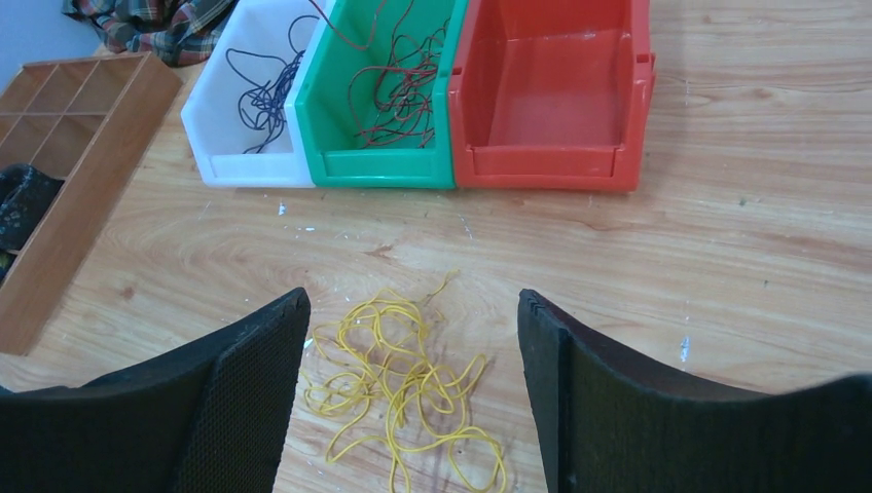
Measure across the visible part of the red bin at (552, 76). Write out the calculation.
True size ≈ 11.9 cm
Edge pixels: (449, 96), (650, 96)
Apparent size = 650 - 449 = 201 px
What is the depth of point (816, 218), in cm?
26.1
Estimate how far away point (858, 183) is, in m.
0.262
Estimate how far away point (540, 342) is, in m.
0.120
